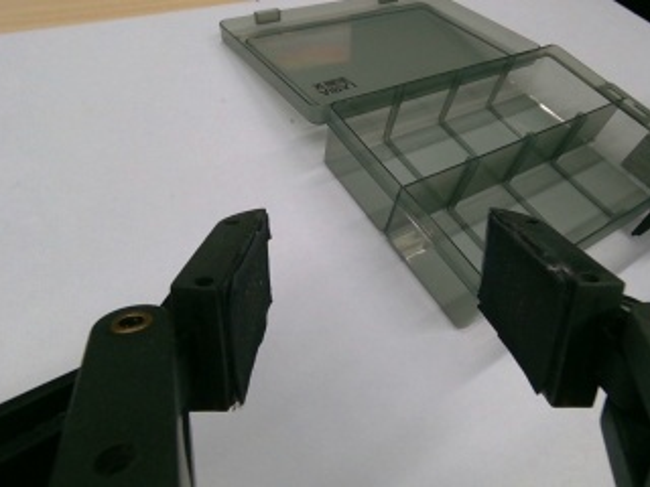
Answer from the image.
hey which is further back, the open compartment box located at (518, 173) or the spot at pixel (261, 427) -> the open compartment box located at (518, 173)
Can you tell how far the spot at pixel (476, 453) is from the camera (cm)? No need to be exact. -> ~18 cm
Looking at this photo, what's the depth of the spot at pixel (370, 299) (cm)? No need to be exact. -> ~21 cm
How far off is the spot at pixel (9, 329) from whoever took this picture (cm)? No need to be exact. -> ~18 cm
